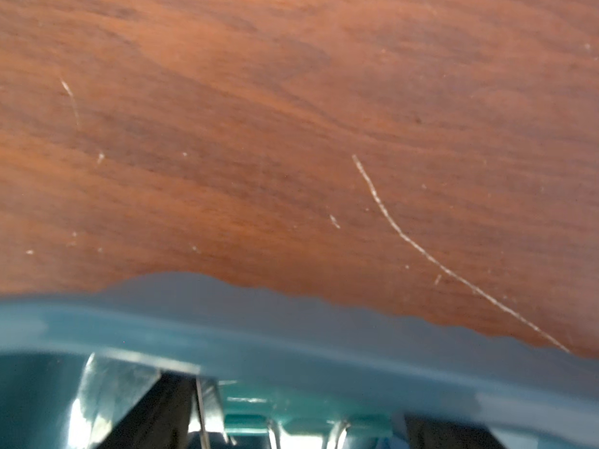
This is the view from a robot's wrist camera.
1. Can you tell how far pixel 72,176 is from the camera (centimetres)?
10.0 cm
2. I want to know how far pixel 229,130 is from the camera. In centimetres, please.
10.6 cm
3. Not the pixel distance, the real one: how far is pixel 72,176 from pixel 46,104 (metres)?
0.023 m
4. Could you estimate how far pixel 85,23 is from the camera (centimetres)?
9.7 cm
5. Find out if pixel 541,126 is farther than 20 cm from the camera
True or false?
false
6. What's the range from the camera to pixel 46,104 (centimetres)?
9.7 cm
